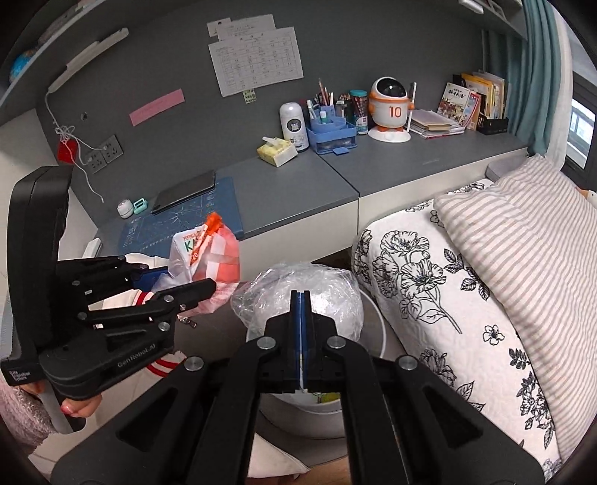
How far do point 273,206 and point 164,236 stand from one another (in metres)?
0.322

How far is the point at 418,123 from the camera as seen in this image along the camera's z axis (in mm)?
763

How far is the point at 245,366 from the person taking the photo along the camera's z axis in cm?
7.0

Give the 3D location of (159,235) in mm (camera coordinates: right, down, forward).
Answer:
(-400, -13, 579)

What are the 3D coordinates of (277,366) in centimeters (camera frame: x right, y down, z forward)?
(-0.8, 4.7, 7.6)

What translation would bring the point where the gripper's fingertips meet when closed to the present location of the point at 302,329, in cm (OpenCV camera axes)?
(0.1, 0.2, -3.5)

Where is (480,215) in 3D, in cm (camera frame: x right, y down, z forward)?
(45.3, -6.1, 43.8)

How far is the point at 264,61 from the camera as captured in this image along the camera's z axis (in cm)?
59.0

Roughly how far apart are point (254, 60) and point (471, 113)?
101.4cm

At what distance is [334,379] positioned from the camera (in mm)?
69

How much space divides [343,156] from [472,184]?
21.08 inches

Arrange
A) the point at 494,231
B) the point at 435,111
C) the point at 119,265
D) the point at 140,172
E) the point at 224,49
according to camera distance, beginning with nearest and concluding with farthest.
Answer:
1. the point at 119,265
2. the point at 494,231
3. the point at 224,49
4. the point at 140,172
5. the point at 435,111

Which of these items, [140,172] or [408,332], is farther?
[140,172]

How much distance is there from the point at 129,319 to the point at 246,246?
464mm

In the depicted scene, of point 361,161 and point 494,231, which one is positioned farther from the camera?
point 361,161

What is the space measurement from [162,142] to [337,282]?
80.6 cm

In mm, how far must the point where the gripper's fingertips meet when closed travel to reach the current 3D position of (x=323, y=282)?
30

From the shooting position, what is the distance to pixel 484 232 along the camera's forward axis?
424mm

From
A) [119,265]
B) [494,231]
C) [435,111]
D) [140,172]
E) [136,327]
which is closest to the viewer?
[136,327]

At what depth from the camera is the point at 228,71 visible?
1.893 feet

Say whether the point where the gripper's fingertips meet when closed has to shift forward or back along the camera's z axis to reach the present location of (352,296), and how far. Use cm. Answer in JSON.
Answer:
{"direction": "forward", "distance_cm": 2.3}

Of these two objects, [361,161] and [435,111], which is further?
[435,111]

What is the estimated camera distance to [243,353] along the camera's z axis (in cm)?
7.6

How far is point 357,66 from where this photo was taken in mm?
683

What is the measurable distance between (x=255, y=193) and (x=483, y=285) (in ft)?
2.180

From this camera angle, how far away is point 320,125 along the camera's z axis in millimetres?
707

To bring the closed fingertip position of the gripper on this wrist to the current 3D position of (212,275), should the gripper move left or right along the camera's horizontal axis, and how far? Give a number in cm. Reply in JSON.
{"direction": "left", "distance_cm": 6.8}
